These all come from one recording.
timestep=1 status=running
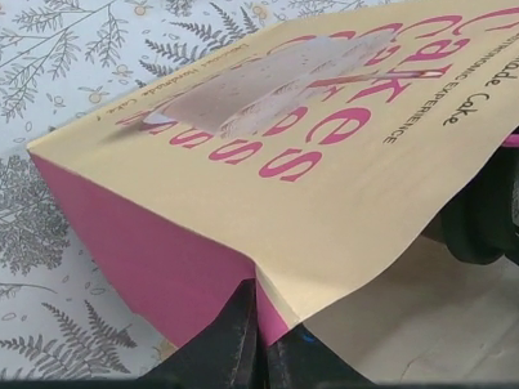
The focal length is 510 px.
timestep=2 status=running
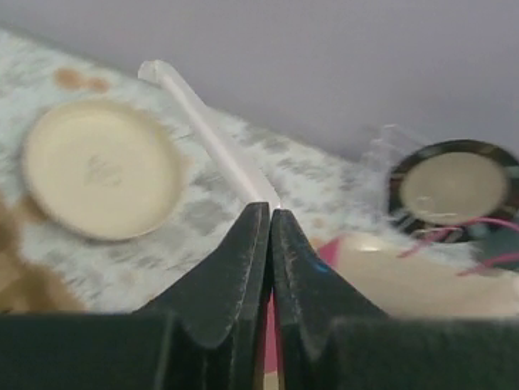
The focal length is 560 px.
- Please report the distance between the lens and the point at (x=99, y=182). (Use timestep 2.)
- 69.9 cm
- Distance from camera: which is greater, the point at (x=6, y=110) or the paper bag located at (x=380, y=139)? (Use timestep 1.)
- the point at (x=6, y=110)
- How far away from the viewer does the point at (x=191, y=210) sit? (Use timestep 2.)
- 75.3 cm
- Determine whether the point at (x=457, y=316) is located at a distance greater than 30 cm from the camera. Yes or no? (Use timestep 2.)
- yes
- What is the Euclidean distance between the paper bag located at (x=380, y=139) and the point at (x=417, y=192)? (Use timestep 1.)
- 2.9 cm
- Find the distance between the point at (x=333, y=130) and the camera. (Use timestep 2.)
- 92.7 cm
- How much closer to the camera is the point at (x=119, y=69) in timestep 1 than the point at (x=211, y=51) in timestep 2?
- 37.8 cm
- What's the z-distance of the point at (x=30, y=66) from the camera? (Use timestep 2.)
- 73.3 cm
